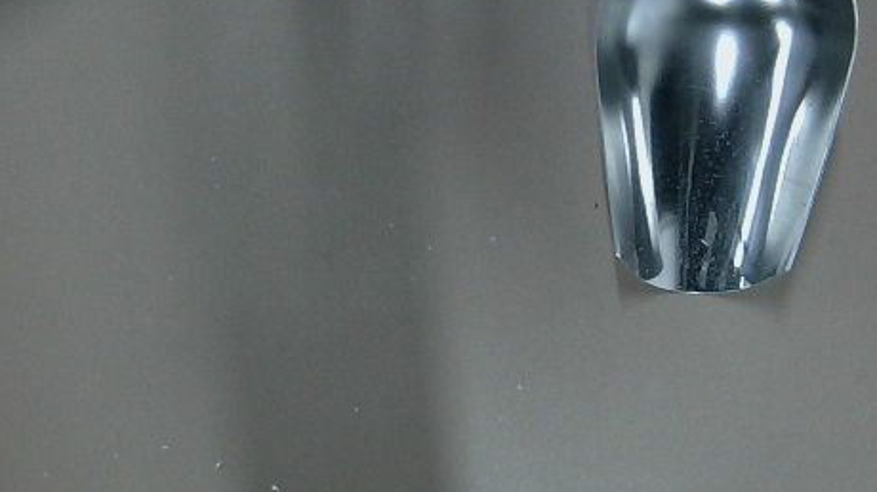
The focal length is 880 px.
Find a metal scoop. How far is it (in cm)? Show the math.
Location: (727, 27)
Edges: (597, 49), (851, 66)
Size in the image = sqrt((851 - 597)**2 + (66 - 49)**2) = 255 px
True size ~ 9.4 cm
Distance from the camera = focal length * true size / size in the image = 880 * 9.4 / 255 = 32.4 cm
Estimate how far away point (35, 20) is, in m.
0.381
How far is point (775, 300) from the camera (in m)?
0.363
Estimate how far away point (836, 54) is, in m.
0.324
